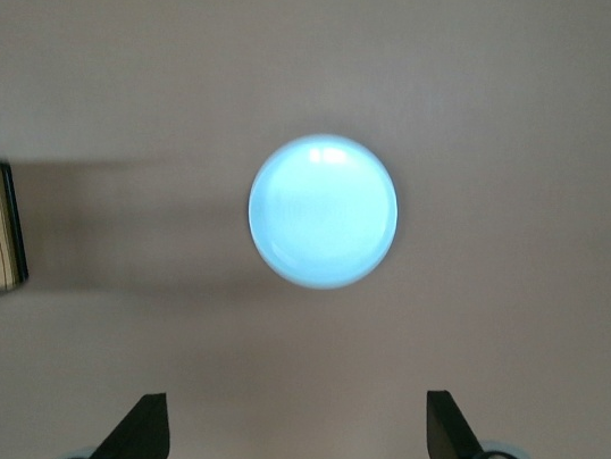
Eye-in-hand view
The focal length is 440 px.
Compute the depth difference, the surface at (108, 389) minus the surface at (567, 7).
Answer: Roughly 11.6 cm
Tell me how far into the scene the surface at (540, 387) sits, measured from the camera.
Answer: Roughly 59.7 cm
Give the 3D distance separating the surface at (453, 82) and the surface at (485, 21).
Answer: Roughly 7.8 cm
